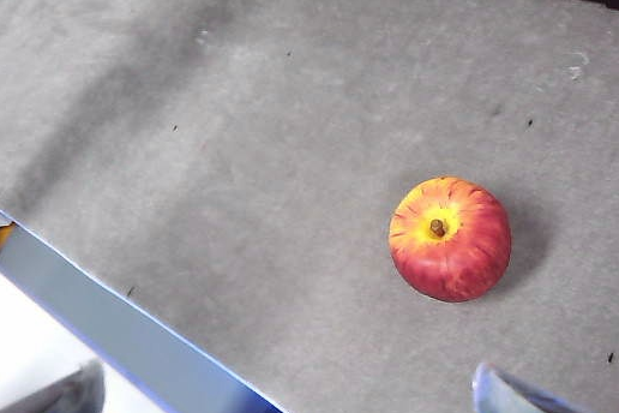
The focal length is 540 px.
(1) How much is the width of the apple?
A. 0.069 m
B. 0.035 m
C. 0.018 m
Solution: A
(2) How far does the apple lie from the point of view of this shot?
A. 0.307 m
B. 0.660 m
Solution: A
